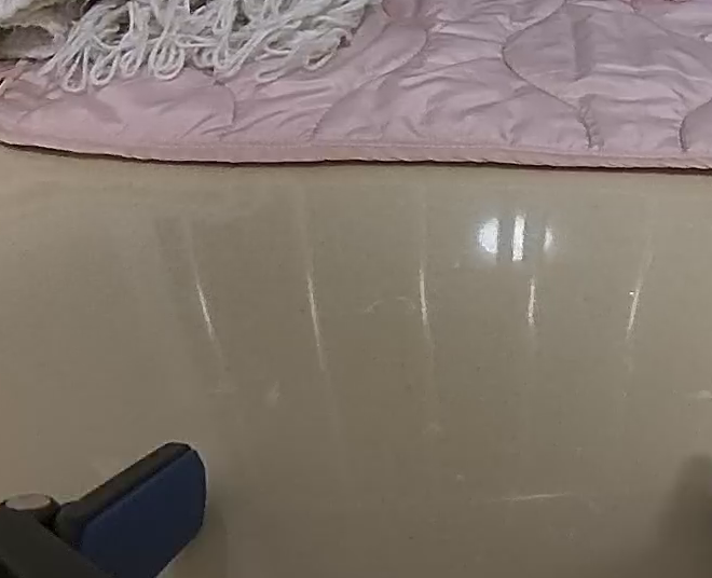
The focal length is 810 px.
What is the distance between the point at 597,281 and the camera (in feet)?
0.662

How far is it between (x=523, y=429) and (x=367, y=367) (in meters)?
0.039

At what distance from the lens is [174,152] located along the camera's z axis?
0.863ft

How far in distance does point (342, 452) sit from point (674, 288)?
0.316 ft

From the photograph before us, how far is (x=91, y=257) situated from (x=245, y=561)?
116 mm

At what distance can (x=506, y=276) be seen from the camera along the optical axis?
20.7cm

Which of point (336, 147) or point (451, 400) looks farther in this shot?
point (336, 147)

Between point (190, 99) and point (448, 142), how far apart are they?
96mm

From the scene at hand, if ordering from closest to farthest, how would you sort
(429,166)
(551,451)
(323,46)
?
(551,451) < (429,166) < (323,46)

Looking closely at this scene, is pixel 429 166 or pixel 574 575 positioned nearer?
pixel 574 575

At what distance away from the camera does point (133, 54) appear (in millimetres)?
294

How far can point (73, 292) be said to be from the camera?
216mm

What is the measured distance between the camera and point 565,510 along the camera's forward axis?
0.150m

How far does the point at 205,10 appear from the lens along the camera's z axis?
299 mm

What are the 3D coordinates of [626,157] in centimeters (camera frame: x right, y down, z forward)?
(8.3, -4.1, 23.8)

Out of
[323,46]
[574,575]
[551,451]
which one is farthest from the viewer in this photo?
[323,46]

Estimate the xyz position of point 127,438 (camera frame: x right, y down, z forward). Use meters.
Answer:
(-0.052, 0.033, 0.174)

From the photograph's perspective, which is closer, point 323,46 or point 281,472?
point 281,472

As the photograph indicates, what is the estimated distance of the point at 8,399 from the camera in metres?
0.186

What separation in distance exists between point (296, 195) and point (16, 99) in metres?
0.142

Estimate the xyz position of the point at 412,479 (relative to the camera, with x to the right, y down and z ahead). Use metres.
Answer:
(0.011, 0.038, 0.160)

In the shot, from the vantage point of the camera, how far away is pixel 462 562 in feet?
0.472

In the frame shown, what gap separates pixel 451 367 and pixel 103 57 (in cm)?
19.7
